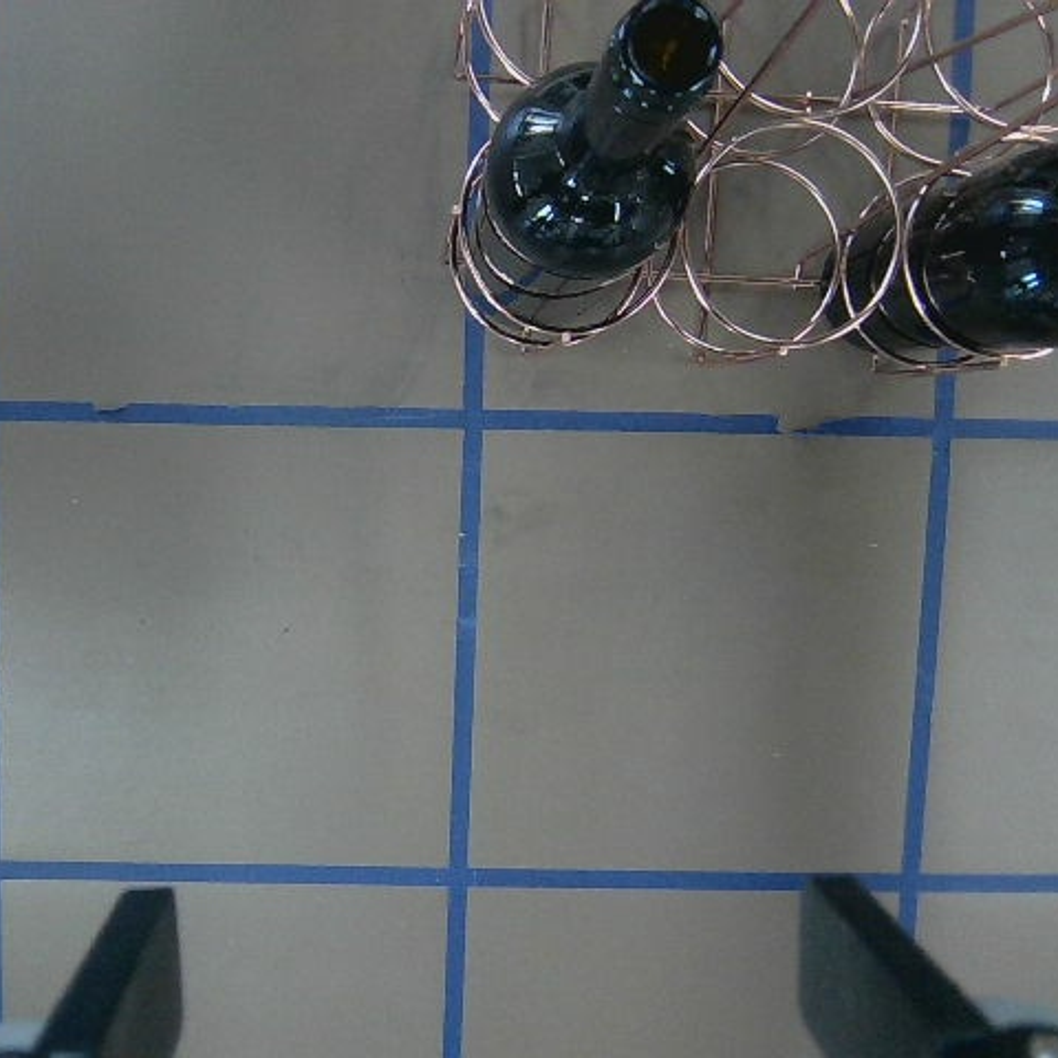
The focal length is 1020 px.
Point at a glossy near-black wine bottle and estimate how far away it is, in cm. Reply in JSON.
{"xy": [589, 166], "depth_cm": 31.9}
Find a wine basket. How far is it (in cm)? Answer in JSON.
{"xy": [882, 122], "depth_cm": 50.1}
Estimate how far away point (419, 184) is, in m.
0.501
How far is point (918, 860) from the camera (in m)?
0.534
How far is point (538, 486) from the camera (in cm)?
51.5
